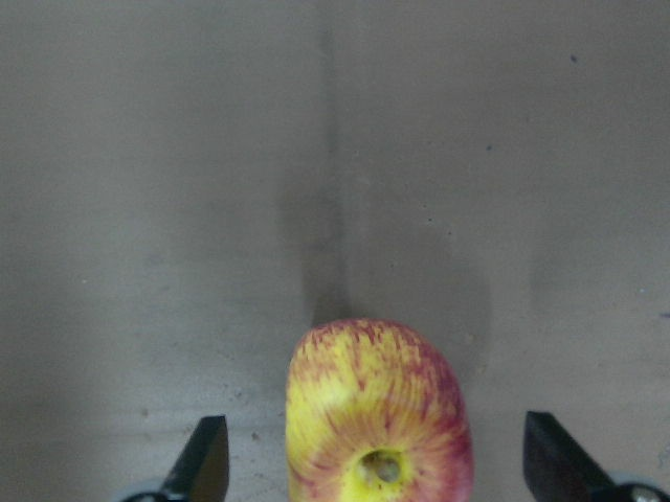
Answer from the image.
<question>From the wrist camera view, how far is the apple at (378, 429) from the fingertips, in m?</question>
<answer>about 0.028 m</answer>
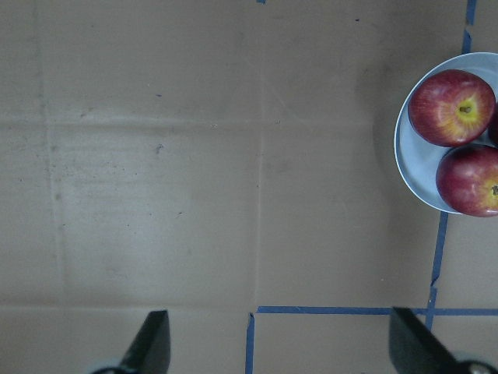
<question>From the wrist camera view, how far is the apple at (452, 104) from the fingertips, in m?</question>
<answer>about 0.301 m</answer>
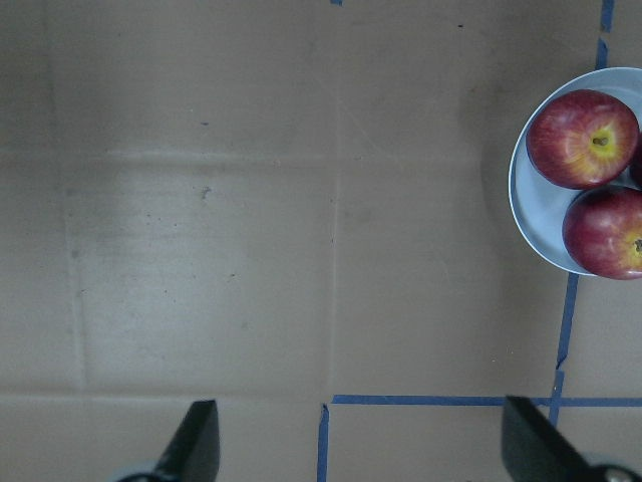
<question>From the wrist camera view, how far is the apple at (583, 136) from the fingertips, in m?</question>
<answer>about 0.301 m</answer>
